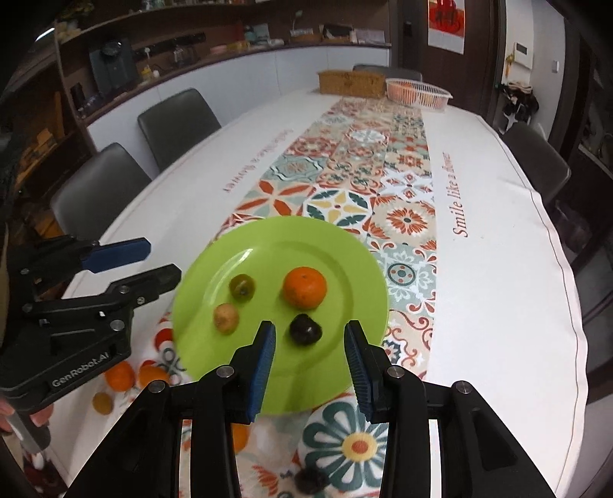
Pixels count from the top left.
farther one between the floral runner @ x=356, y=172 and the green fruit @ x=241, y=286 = floral runner
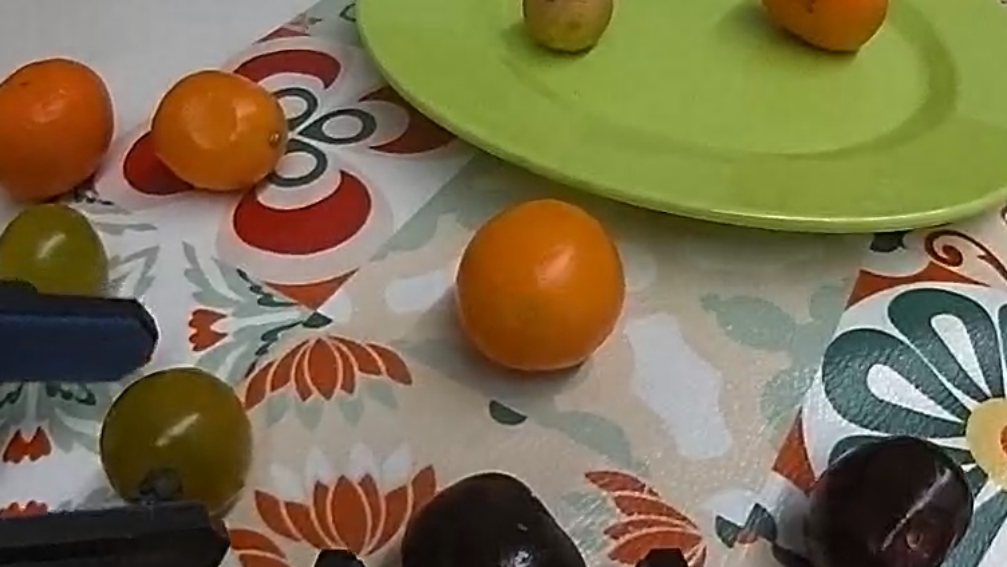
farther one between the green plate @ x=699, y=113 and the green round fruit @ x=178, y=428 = green plate
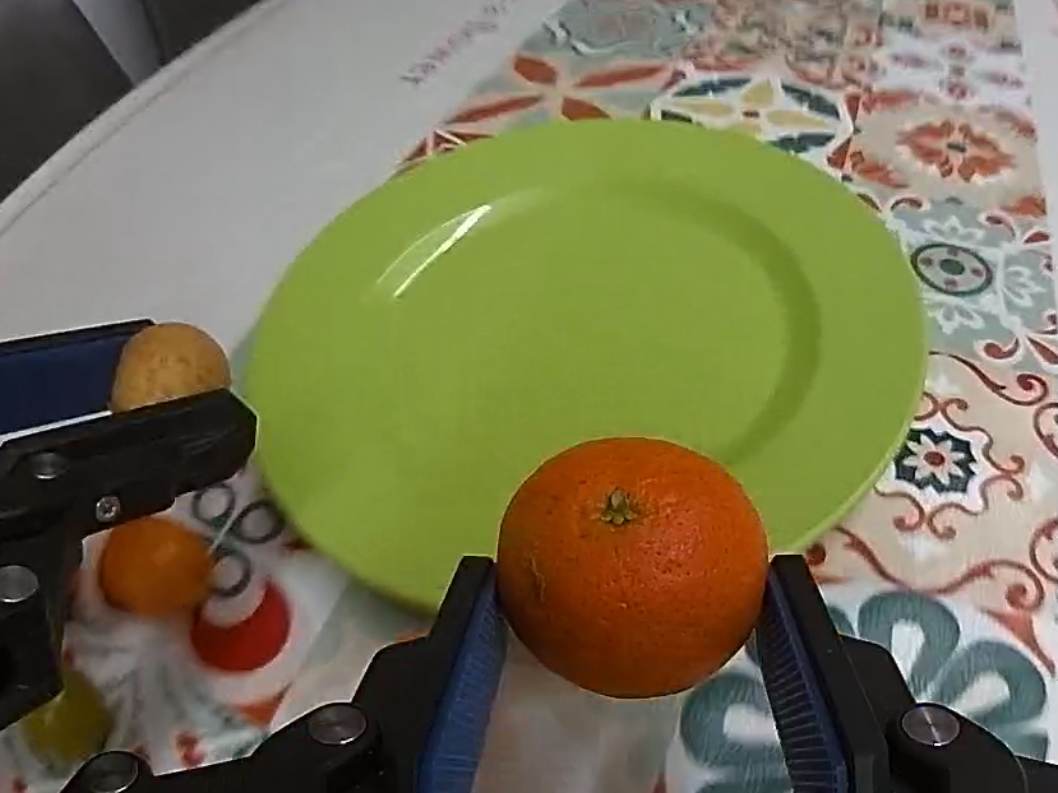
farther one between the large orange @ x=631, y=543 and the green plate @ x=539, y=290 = green plate
